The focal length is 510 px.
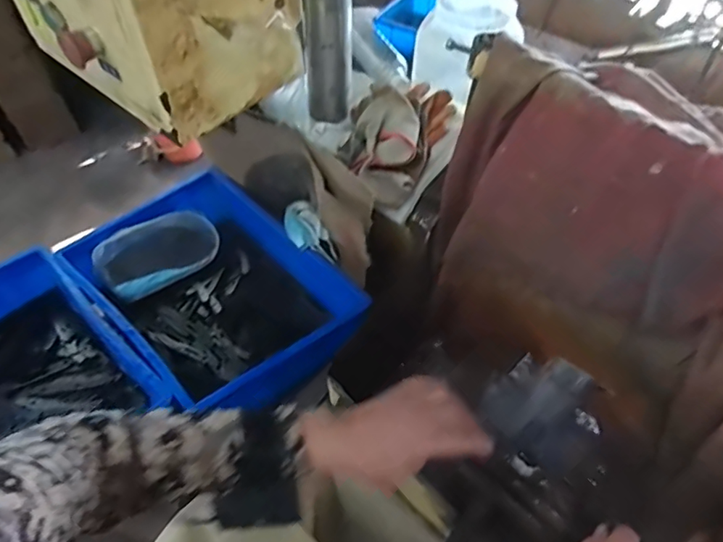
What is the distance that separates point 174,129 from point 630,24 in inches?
90.69

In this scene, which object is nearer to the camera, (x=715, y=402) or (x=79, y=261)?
(x=715, y=402)

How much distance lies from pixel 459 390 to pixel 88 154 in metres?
1.877

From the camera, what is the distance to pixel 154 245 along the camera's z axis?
876mm

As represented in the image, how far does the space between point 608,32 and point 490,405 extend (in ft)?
6.992

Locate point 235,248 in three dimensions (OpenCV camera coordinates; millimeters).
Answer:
(-224, -39, 918)

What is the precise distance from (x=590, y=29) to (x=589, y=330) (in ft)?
7.229

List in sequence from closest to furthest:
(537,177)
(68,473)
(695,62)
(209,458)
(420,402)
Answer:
(68,473) → (209,458) → (420,402) → (537,177) → (695,62)

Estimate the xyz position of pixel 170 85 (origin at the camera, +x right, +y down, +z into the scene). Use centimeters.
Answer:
(-18.9, -18.4, 51.2)

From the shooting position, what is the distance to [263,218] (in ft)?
3.013

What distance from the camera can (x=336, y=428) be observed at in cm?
46.4

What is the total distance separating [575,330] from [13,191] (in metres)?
1.884

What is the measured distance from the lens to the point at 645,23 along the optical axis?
2136 mm

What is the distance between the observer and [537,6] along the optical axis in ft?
7.836

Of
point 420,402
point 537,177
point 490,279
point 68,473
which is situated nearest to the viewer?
point 68,473

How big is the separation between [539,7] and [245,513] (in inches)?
102.90

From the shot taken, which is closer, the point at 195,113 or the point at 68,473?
the point at 68,473

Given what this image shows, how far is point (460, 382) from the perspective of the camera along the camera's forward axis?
0.812 metres

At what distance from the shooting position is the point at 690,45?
197.6 centimetres

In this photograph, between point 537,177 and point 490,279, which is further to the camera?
point 490,279

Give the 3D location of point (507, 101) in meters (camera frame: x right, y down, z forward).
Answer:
(0.164, -0.190, 0.568)

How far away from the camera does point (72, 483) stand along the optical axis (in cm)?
33.9

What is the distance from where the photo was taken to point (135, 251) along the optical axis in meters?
0.861
